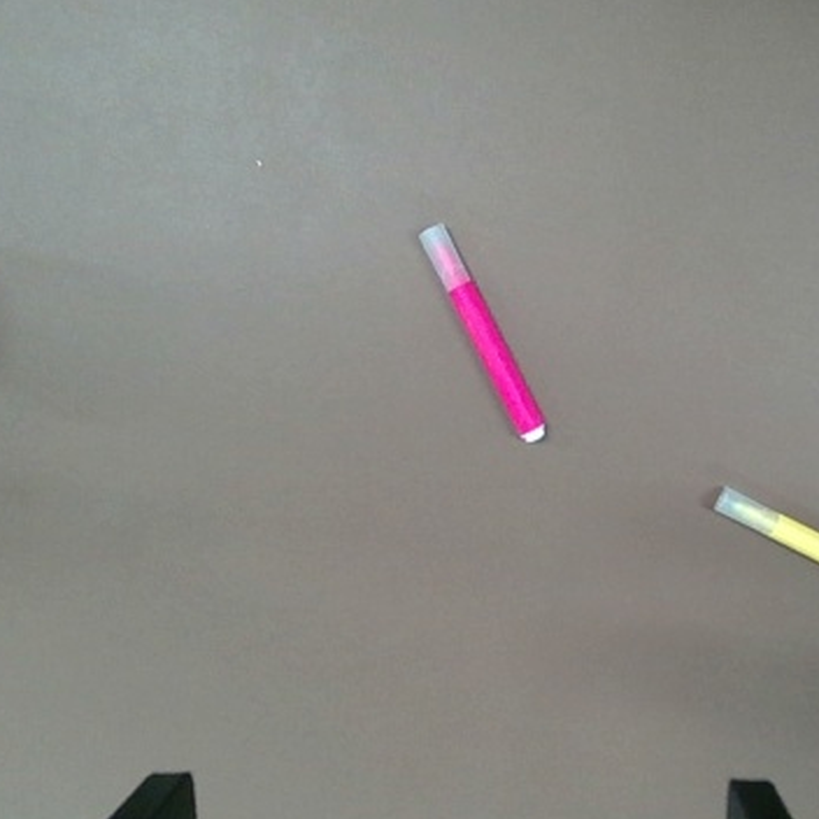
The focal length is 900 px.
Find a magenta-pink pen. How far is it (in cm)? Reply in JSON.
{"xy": [436, 238], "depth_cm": 50.4}
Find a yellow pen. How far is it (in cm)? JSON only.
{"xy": [736, 506], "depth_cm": 52.8}
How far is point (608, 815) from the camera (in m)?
0.577
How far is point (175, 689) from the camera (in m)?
0.570
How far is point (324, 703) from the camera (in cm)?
56.9
